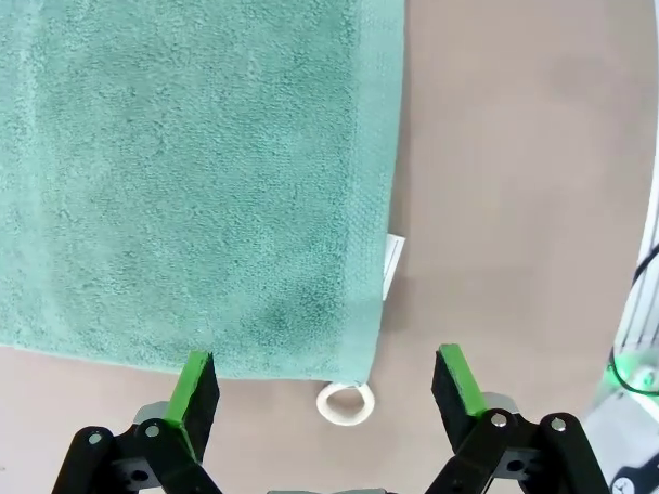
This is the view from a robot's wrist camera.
Which of the white loop tag located at (347, 403) and the bare table located at (521, 145) is at the greater distance from the camera?
The white loop tag sits farther back.
Now determine: the point at (352, 444) or the towel located at (176, 167), which is farther from the camera?
The point at (352, 444) is more distant.
which of the small white label located at (391, 264) and the point at (400, 407) does the camera see from farther away
The point at (400, 407) sits farther back.
Where along the depth axis is the point at (142, 250), counting from the camera?
169 millimetres.
How far back from the lens is the point at (424, 47)?
Maybe 144 millimetres.
distance from camera to the point at (149, 174)?
It's about 159 millimetres away.
What's the camera's distance to the point at (449, 133)?
Close to 155 millimetres.
The point at (116, 224) — depth?
The camera is 165 millimetres from the point at (116, 224).
